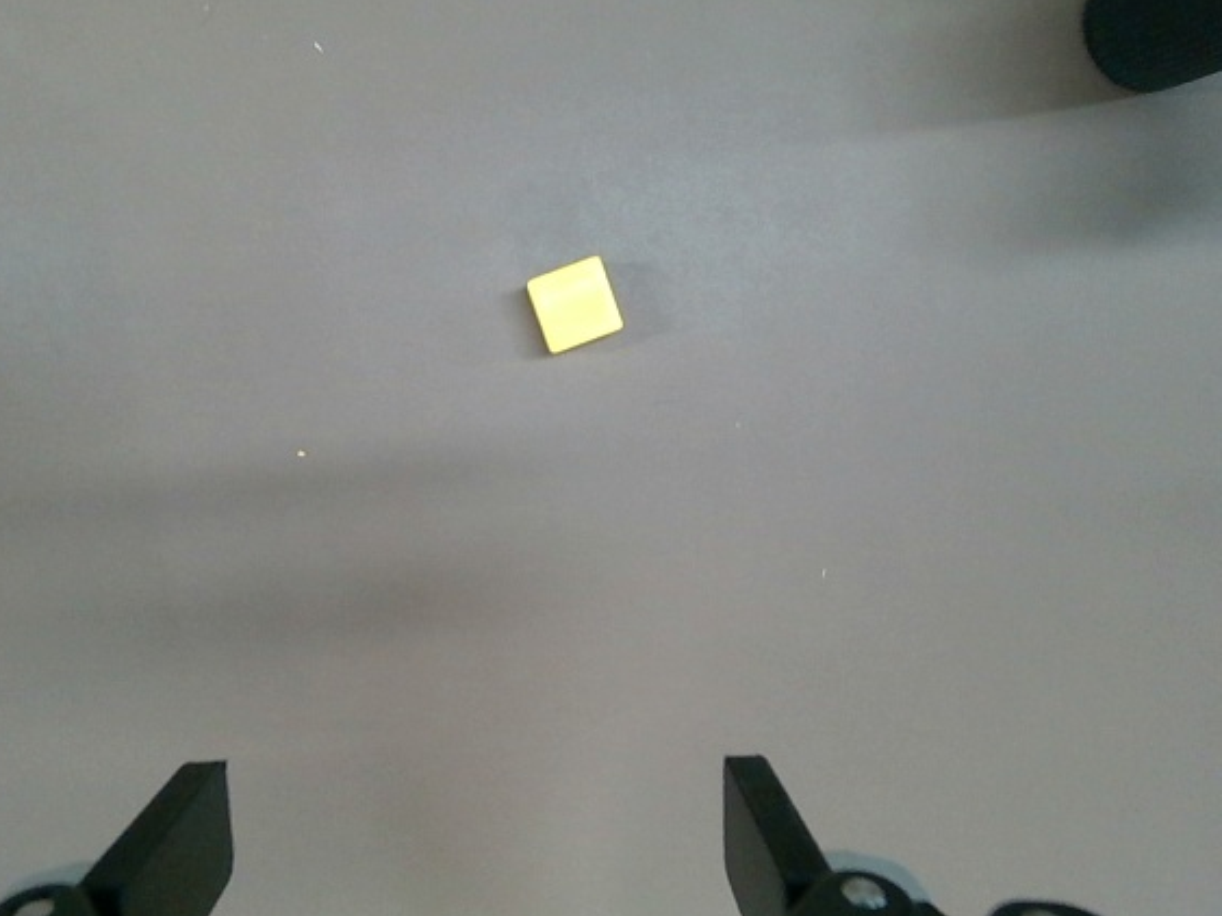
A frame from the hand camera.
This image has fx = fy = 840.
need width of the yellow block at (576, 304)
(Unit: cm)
around 6 cm
